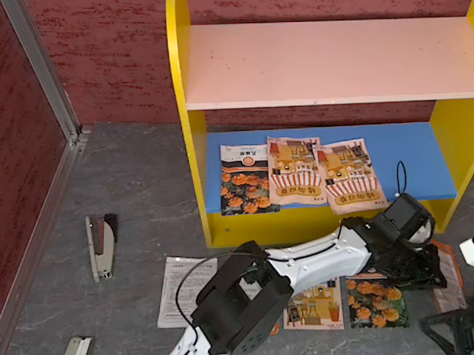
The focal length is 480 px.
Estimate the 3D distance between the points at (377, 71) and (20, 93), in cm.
76.7
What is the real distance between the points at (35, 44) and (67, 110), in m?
0.20
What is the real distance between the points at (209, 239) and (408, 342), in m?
0.43
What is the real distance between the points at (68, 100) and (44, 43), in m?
0.17
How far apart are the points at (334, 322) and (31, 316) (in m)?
0.58
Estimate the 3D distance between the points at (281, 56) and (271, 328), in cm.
42.1
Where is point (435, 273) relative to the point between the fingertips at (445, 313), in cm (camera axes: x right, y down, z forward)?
5.0, -1.2, 19.5
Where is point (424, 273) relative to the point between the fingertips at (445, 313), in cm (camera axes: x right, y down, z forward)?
3.3, -1.0, 20.3
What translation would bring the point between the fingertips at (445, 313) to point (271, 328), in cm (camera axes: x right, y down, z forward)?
-22.8, 1.7, -1.2
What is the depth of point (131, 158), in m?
1.18
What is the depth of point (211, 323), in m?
0.62
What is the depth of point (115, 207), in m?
1.08
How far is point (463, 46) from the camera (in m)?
0.80
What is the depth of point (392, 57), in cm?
77.5
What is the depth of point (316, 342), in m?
0.89
